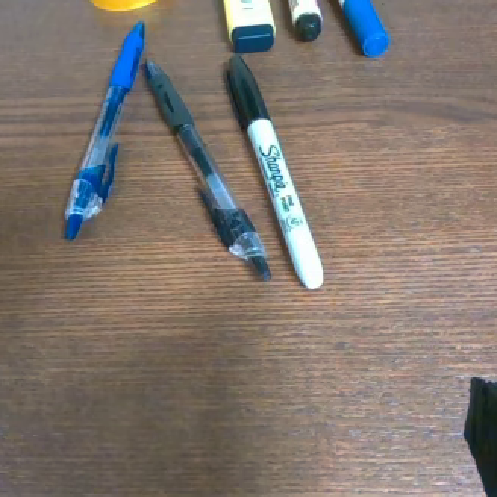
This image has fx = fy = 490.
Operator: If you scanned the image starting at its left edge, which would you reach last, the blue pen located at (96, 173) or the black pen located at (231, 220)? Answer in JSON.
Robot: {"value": "the black pen"}
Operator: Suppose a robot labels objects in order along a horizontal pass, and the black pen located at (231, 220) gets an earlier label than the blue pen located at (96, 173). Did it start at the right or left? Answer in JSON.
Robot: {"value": "right"}
